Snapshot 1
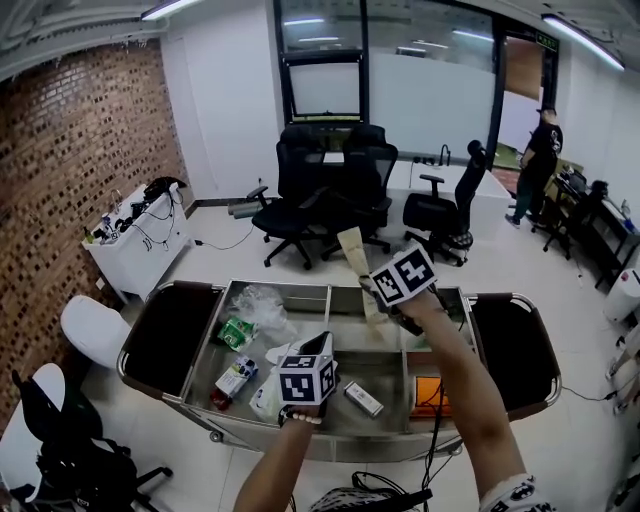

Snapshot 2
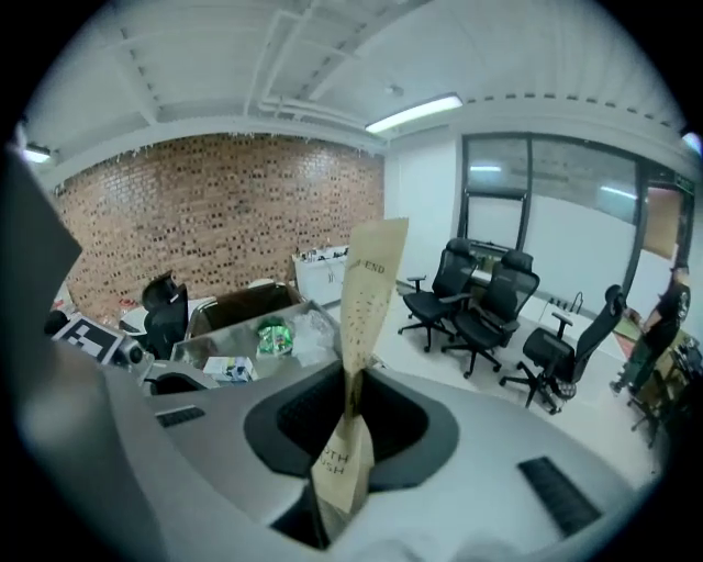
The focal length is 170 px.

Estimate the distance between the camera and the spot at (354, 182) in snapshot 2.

I'd estimate 241 centimetres.

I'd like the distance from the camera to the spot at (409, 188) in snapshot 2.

239 centimetres from the camera.

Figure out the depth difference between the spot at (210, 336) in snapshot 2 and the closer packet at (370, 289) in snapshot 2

by 26 centimetres

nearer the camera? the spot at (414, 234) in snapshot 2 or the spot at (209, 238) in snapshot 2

I'd say the spot at (209, 238) in snapshot 2.

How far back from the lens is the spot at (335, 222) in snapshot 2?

245 centimetres, roughly.

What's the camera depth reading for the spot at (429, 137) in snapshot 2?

It's 186 centimetres away.

